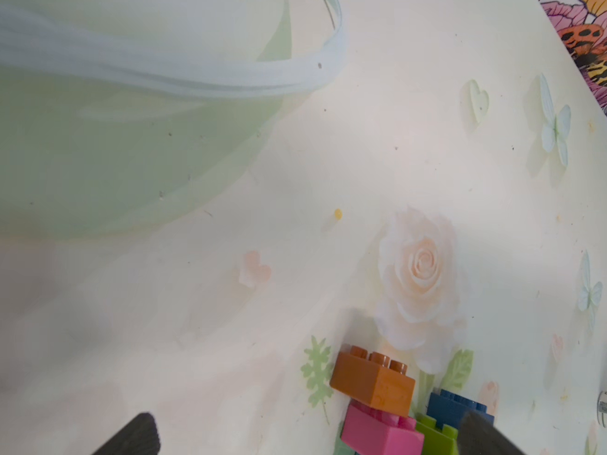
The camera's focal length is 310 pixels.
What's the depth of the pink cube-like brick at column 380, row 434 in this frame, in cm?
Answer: About 16.4 cm
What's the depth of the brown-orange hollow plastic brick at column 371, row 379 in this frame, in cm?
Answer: About 15.8 cm
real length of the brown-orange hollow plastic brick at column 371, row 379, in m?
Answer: About 0.043 m
